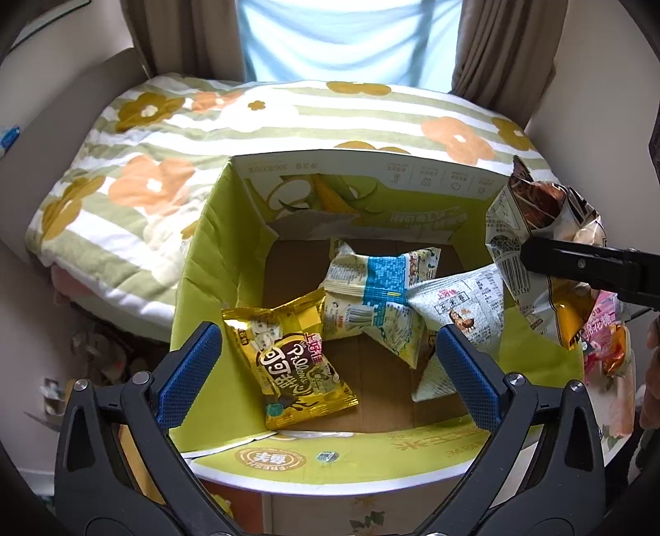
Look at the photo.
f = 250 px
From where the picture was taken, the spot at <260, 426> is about 7.2 inches away.
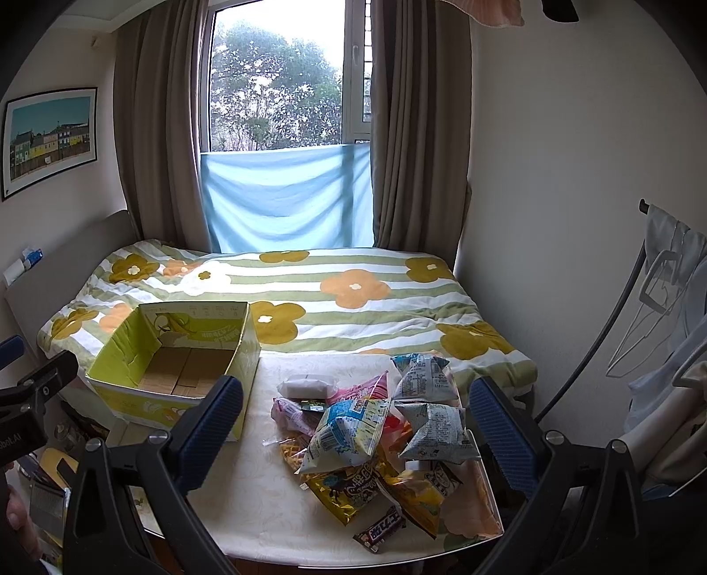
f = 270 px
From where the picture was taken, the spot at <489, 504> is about 10.3 inches away.
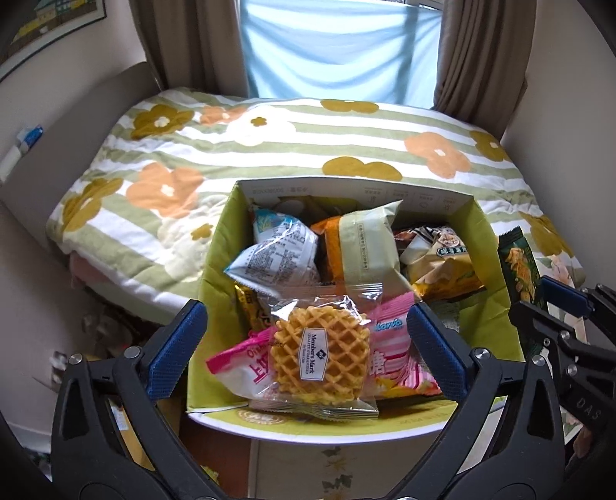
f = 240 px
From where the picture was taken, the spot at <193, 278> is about 20.5 inches away.
